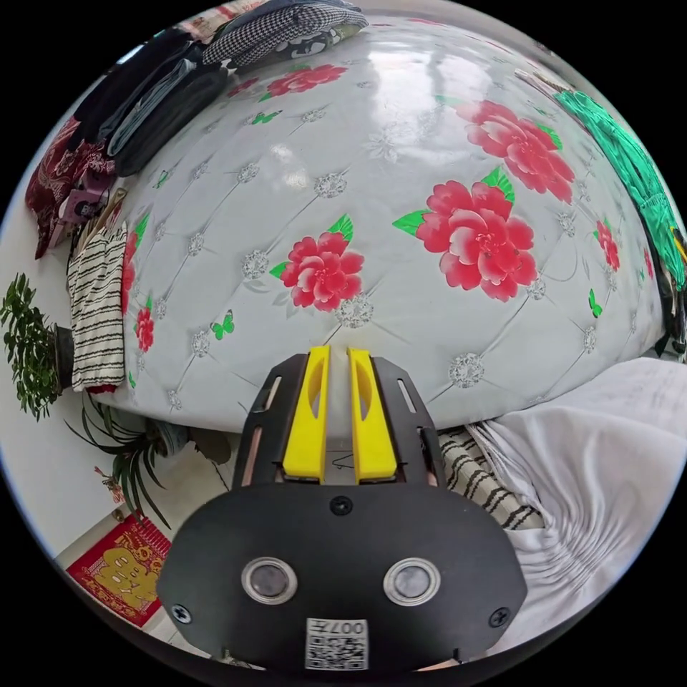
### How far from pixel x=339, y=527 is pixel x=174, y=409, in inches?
13.6

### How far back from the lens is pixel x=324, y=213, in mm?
176

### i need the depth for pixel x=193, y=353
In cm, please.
22.0

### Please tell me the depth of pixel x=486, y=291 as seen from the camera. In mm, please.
157

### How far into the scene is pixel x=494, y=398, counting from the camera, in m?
0.166

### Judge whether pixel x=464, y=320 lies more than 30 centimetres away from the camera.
No.

